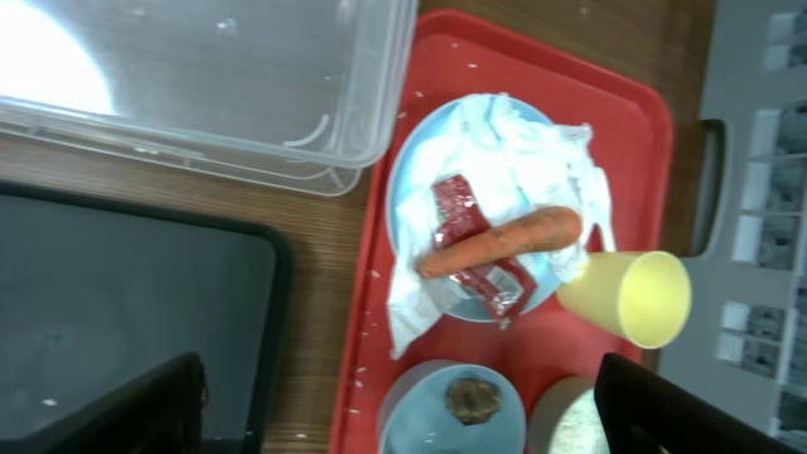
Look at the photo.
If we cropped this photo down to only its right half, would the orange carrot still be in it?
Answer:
Yes
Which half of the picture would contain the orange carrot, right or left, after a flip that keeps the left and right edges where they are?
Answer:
Right
